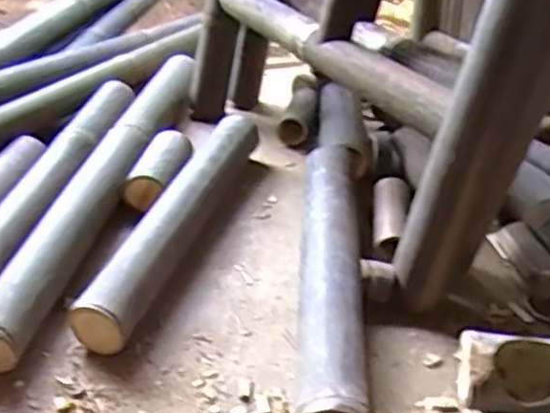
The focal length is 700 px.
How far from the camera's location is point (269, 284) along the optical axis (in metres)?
0.95

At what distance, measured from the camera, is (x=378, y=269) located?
905mm

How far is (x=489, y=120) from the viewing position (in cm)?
79.1

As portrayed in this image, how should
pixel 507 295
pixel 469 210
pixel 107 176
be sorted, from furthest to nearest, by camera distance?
pixel 107 176 → pixel 507 295 → pixel 469 210

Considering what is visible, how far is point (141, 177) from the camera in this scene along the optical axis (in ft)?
3.46

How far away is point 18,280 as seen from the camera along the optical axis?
821 mm

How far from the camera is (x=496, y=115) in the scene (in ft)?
2.58

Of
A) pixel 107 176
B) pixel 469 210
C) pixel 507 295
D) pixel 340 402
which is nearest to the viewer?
pixel 340 402

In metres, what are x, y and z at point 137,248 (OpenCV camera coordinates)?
(-0.179, 0.054, 0.896)

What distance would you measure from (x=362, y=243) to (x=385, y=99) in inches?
7.25

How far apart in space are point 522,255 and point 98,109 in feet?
2.31

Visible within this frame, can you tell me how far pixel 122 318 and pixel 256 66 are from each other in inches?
26.82

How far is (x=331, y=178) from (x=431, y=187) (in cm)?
19.7

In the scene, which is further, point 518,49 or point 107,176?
point 107,176

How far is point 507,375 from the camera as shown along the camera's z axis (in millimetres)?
744

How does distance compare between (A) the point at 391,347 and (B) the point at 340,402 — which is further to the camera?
(A) the point at 391,347

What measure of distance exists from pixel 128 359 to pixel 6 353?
5.75 inches

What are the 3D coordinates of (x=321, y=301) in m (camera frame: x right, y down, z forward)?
(0.052, 0.110, 0.823)

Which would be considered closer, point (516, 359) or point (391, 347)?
point (516, 359)

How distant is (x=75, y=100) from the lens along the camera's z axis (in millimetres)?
1242

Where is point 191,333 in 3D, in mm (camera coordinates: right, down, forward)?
(-104, 158, 862)

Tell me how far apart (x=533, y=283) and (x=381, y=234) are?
19.2 cm

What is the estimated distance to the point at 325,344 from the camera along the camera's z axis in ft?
2.52
